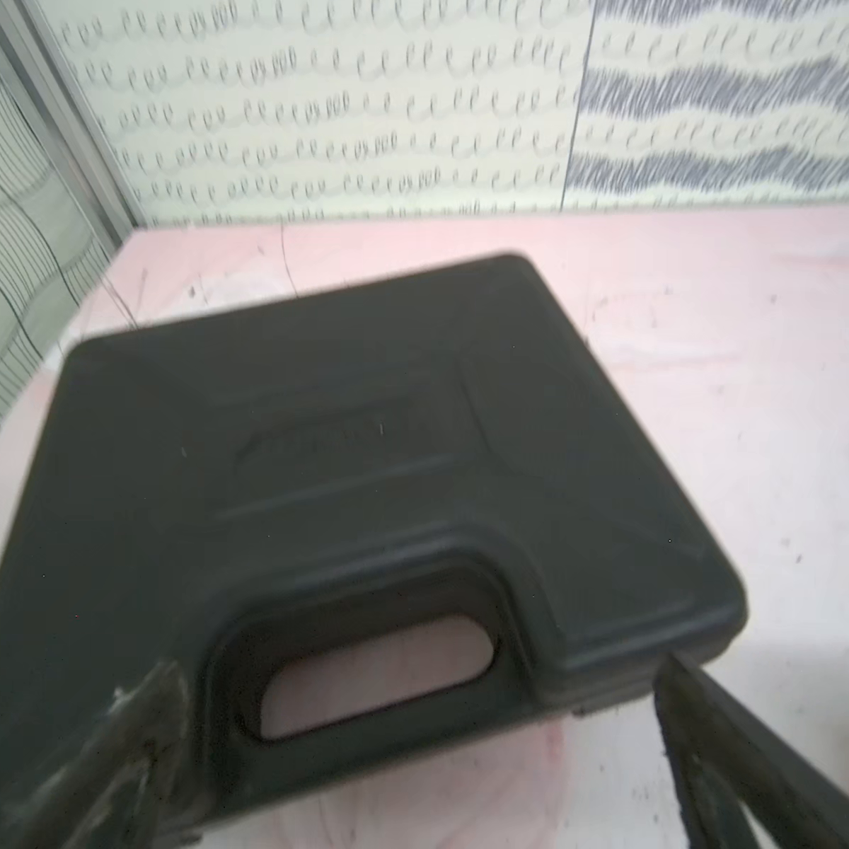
1. How far forward until the jaws are level with the closed black case at (340,478)? A rough figure will do.
8 centimeters
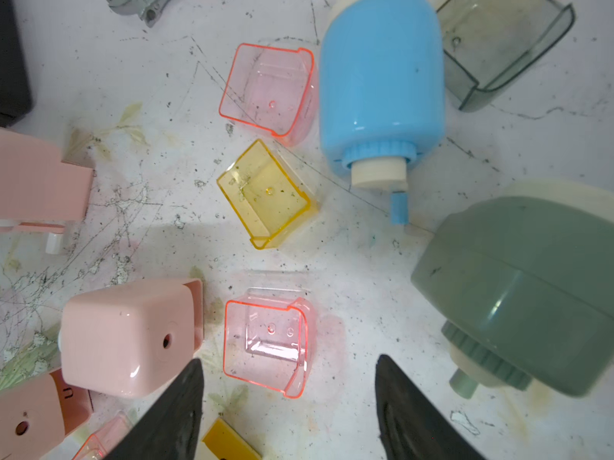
2. How far forward until the jaws are level with the pink tray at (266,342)? A rough figure will do.
8 centimeters
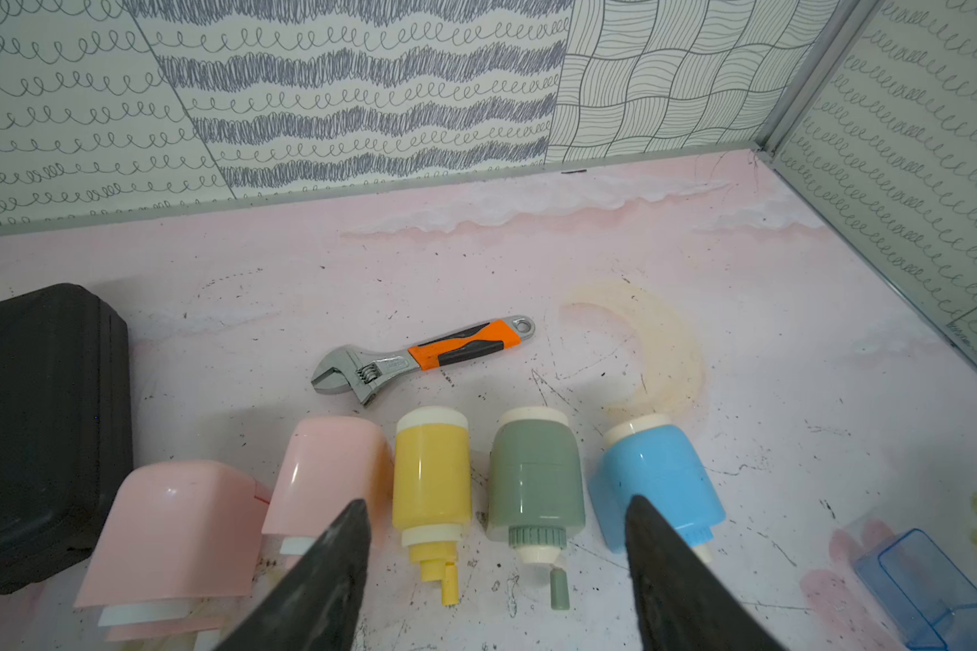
3. How far forward until the jaws are level with the orange-handled wrench at (421,354)? A rough figure will do.
22 centimeters
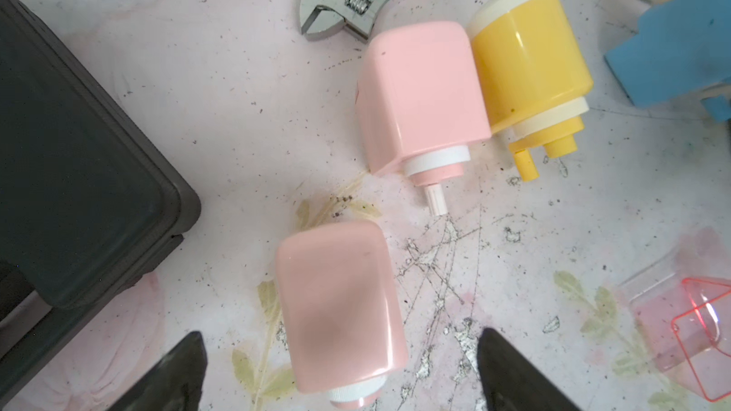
4. How far forward until the jaws are level with the pink pencil sharpener? A rough figure will do.
3 centimeters
